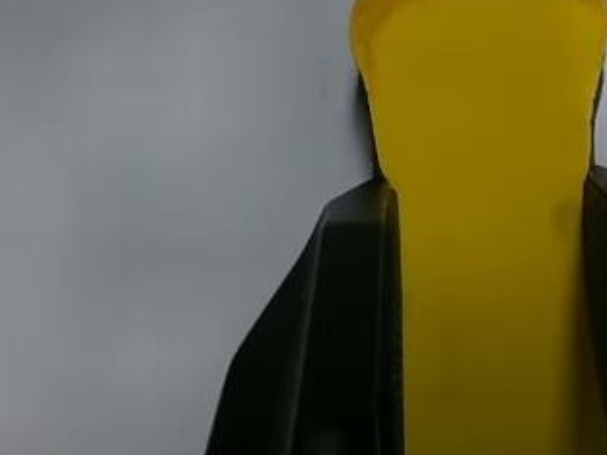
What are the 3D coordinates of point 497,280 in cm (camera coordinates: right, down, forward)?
(2.3, 0.6, 9.1)

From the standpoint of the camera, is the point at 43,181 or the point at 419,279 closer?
the point at 419,279

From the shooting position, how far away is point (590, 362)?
90mm

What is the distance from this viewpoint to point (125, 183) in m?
0.123

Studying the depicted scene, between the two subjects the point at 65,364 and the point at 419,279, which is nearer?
the point at 419,279

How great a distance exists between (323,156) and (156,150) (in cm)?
2.6

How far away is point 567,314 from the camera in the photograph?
3.55 inches

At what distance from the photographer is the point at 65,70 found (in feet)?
0.411

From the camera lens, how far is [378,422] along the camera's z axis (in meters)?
0.063

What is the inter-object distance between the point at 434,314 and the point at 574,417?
21mm

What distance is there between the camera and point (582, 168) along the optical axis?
9.1cm

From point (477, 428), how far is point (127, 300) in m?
0.057

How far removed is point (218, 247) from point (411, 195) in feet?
0.126

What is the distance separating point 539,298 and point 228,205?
2.01 inches

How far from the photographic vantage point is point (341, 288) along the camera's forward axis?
2.89 inches

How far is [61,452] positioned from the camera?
0.125 m

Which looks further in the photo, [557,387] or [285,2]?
[285,2]

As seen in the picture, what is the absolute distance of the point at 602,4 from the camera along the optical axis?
0.092 meters

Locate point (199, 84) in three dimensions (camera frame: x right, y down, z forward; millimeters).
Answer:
(-16, -23, 122)

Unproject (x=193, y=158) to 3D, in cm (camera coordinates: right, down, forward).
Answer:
(-1.7, -1.1, 12.2)
